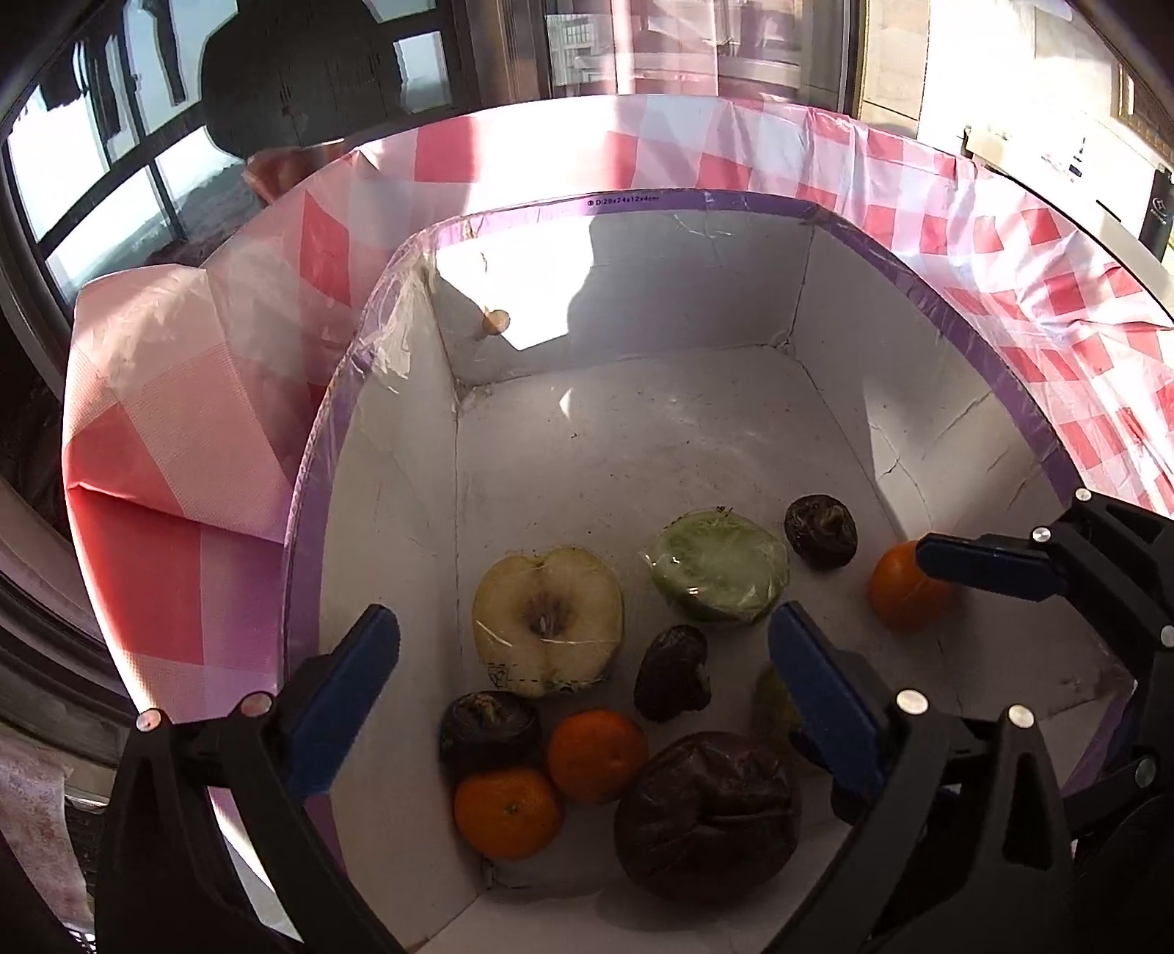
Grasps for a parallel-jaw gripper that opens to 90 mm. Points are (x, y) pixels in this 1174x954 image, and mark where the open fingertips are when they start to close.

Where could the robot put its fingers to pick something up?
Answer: [[811, 488], [823, 589]]

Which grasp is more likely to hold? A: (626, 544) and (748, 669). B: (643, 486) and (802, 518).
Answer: A

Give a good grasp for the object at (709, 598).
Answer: [[624, 543], [768, 660]]

